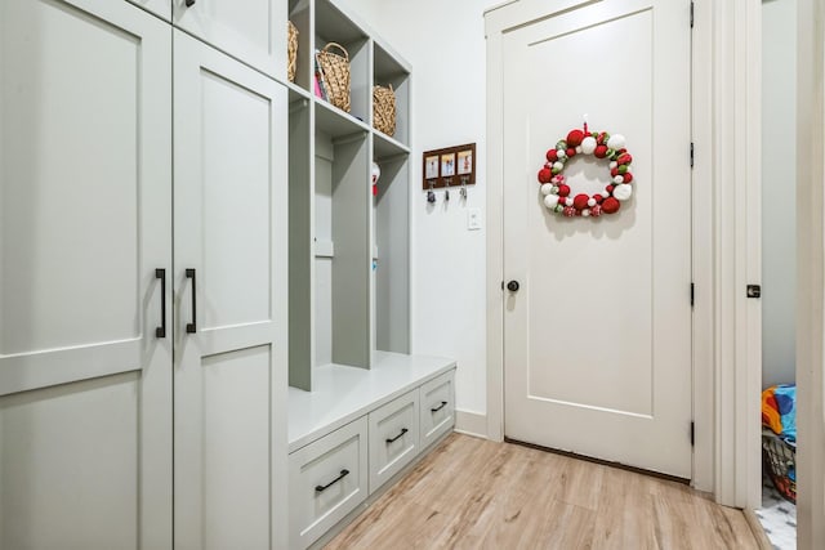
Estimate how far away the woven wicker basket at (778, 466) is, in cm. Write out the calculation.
Edge pixels: (764, 429), (794, 503)
Physical size ≈ 32.3 cm
Apparent size = √((794 - 764)² + (503 - 429)²) = 80 px
Focal length ≈ 390 px
Depth = focal length · physical size / apparent size = 390 · 32.3 / 80 = 157.5 cm
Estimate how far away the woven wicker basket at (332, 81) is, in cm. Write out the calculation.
Edge pixels: (330, 42), (346, 112)
Physical size ≈ 35.5 cm
Apparent size = √((346 - 330)² + (112 - 42)²) = 72 px
Depth = focal length · physical size / apparent size = 390 · 35.5 / 72 = 192.3 cm
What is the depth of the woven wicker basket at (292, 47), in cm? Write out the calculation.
Edge pixels: (293, 22), (291, 82)
Physical size ≈ 25.2 cm
Apparent size = √((293 - 291)² + (82 - 22)²) = 60 px
Depth = focal length · physical size / apparent size = 390 · 25.2 / 60 = 163.8 cm
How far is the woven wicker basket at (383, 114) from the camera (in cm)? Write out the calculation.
Edge pixels: (388, 84), (388, 136)
Physical size ≈ 29.5 cm
Apparent size = 136 - 84 = 52 px
Depth = focal length · physical size / apparent size = 390 · 29.5 / 52 = 221.2 cm
